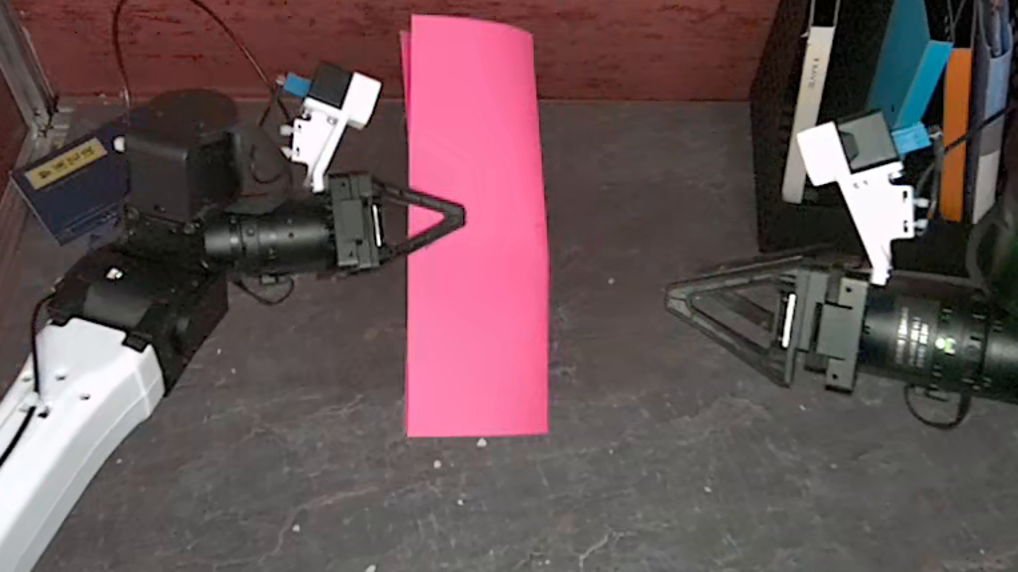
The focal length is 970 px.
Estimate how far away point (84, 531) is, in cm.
88.5
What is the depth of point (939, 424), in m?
0.531
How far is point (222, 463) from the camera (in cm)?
93.0
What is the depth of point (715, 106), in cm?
121.8
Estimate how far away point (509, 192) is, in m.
0.712
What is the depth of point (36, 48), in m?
1.211
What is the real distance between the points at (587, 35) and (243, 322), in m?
0.536
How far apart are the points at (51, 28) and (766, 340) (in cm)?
97.7
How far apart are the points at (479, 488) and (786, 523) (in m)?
0.285
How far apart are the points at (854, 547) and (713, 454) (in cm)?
14.6
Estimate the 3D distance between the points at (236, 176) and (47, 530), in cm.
22.5
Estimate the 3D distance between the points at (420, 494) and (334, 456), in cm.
9.3
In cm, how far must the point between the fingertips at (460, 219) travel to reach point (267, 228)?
14.0
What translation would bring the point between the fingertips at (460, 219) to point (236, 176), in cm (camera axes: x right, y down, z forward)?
-14.0, -2.9, -8.4
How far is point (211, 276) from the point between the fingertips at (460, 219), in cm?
18.5
